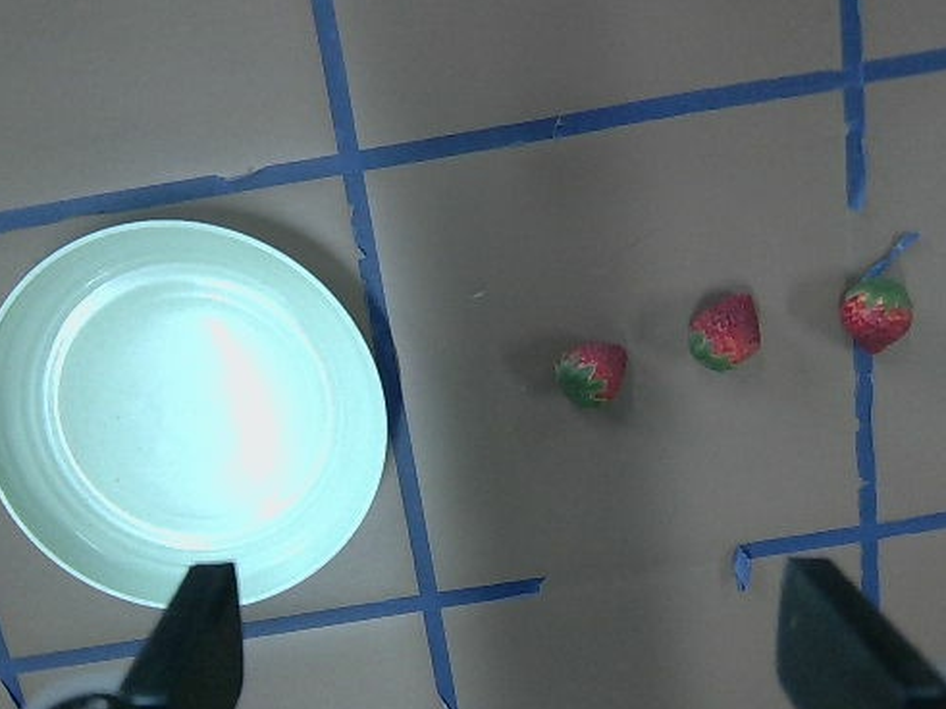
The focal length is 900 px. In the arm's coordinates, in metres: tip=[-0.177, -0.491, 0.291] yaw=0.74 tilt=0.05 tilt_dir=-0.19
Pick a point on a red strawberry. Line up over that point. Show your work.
Red strawberry: at (588, 368)
Spot straight below the gripper: (461, 297)
Error right in the picture ~ 0.059 m
Error up in the picture ~ -0.031 m
Picture right, in the arm's axes = (cos(yaw), sin(yaw)) = (cos(0.74), sin(0.74)) = (0.738, 0.674)
Picture up, in the arm's axes = (-sin(yaw), cos(yaw)) = (-0.674, 0.738)
Move = error right * picture right + error up * picture up = 0.059 * (0.738, 0.674) + (-0.031) * (-0.674, 0.738) = (0.064, 0.017) m
Target = tip + move = (-0.177, -0.491) + (0.064, 0.017) = (-0.113, -0.474) m
Length of the move = sqrt(0.064**2 + 0.017**2) = 0.066 m
Lined up before moving (within 0.02 m)? 0.066 >= 0.02, so no
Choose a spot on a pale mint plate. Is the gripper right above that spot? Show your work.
Pale mint plate: at (182, 407)
Spot straight below the gripper: (461, 297)
Error right in the picture ~ -0.140 m
Error up in the picture ~ -0.052 m
Picture right, in the arm's axes = (cos(yaw), sin(yaw)) = (cos(0.74), sin(0.74)) = (0.738, 0.674)
Picture up, in the arm's axes = (-sin(yaw), cos(yaw)) = (-0.674, 0.738)
Move = error right * picture right + error up * picture up = -0.140 * (0.738, 0.674) + (-0.052) * (-0.674, 0.738) = (-0.068, -0.133) m
Target = tip + move = (-0.177, -0.491) + (-0.068, -0.133) = (-0.245, -0.624) m
Length of the move = sqrt((-0.068)**2 + (-0.133)**2) = 0.149 m
Lined up (within 0.02 m)? 0.149 >= 0.02, so no
